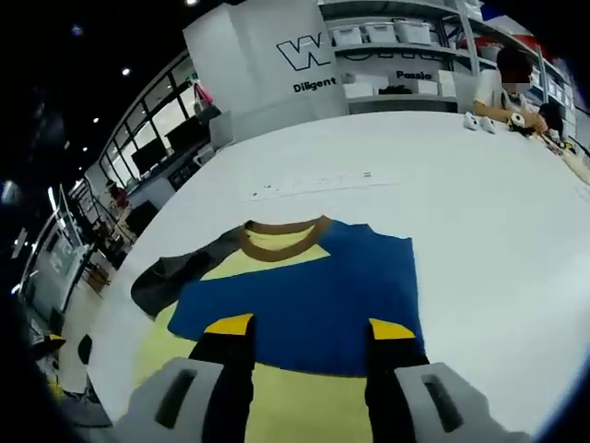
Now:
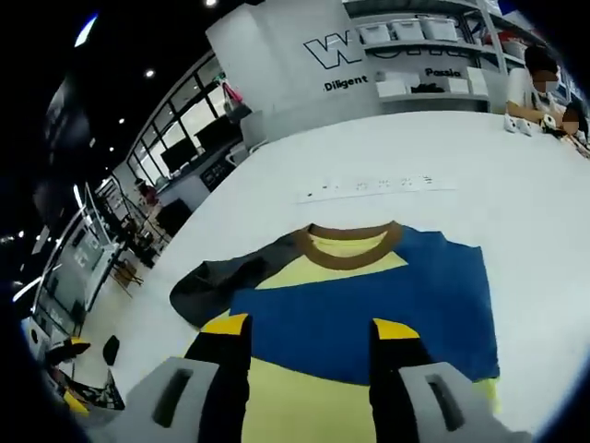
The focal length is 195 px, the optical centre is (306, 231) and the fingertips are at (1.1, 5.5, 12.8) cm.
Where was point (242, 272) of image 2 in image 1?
[189, 265]
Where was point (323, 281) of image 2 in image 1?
[255, 271]
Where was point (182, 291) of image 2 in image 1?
[142, 285]
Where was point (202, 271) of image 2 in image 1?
[158, 267]
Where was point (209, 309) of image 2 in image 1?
[164, 300]
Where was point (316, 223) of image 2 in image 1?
[254, 220]
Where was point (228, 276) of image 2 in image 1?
[178, 269]
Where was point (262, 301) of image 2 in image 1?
[205, 291]
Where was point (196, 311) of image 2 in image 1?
[154, 303]
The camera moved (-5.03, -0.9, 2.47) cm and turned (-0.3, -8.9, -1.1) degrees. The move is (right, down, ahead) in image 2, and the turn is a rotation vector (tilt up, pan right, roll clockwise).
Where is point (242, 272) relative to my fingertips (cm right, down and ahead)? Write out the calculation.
Match in image 1: (189, 265)
Lens distortion: too large to triangulate
Depth by eye ≈ 26.5 cm
Right of the camera ≈ -9.3 cm
Down from the camera ≈ 6.0 cm
From the fingertips = (right, down, depth) - fingertips = (-9.3, 6.0, 26.5) - (1.1, 5.5, 12.8) = (-10.4, 0.5, 13.7) cm
Between the fingers? no
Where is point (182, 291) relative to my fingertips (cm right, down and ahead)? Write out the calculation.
Match in image 1: (142, 285)
Lens distortion: too large to triangulate
Depth by eye ≈ 26.5 cm
Right of the camera ≈ -20.6 cm
Down from the camera ≈ 10.0 cm
From the fingertips = (right, down, depth) - fingertips = (-20.6, 10.0, 26.5) - (1.1, 5.5, 12.8) = (-21.7, 4.5, 13.7) cm
Between the fingers? no
